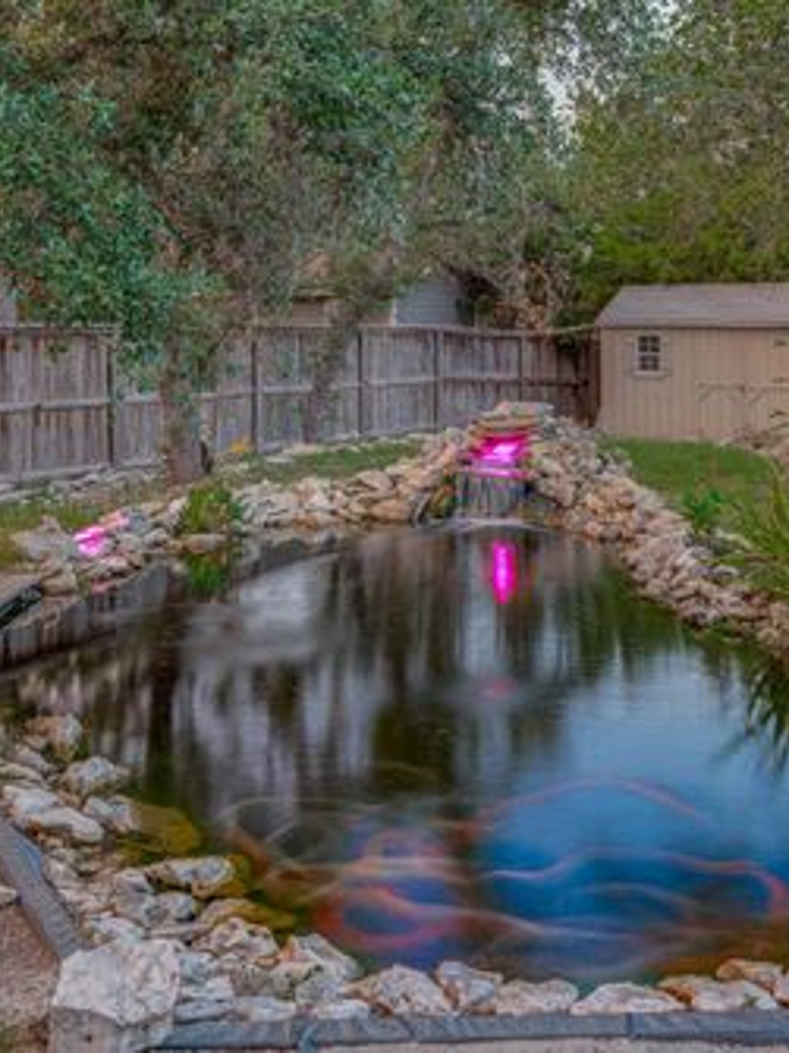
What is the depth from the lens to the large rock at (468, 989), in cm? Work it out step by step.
Edges: (435, 978), (503, 978)
Real span parallel to the image plane ≈ 18.0 cm
Span in the image = 503 - 435 = 68 px
Focal length ≈ 1480 px
Distance from the camera = focal length * real span / span in the image = 1480 * 18.0 / 68 = 391.8 cm
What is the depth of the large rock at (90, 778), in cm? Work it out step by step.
Edges: (60, 782), (126, 767)
Real span parallel to the image plane ≈ 26.2 cm
Span in the image = sqrt((126 - 60)^2 + (782 - 767)^2) = 68 px
Distance from the camera = focal length * real span / span in the image = 1480 * 26.2 / 68 = 570.2 cm
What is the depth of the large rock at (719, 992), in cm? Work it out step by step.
Edges: (665, 991), (773, 997)
Real span parallel to the image plane ≈ 28.1 cm
Span in the image = sqrt((773 - 665)^2 + (997 - 991)^2) = 108 px
Distance from the camera = focal length * real span / span in the image = 1480 * 28.1 / 108 = 385.1 cm
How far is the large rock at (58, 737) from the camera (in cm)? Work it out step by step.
Edges: (27, 736), (83, 736)
Real span parallel to the image plane ≈ 24.5 cm
Span in the image = 83 - 27 = 56 px
Distance from the camera = focal length * real span / span in the image = 1480 * 24.5 / 56 = 647.5 cm
